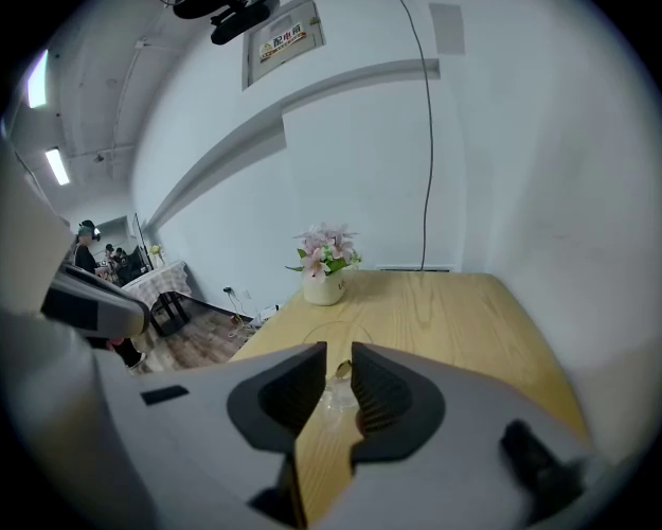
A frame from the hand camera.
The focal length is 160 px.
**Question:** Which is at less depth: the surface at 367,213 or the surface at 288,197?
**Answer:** The surface at 367,213

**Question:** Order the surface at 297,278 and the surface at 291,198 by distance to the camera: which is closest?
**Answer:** The surface at 291,198

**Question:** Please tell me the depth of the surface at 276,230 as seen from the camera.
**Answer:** ~37.4 inches

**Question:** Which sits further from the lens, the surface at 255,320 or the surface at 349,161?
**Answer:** The surface at 255,320

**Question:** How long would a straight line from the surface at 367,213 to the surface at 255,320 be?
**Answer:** ~37.9 inches

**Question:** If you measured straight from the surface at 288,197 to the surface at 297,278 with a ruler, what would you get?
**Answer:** ~20.0 inches

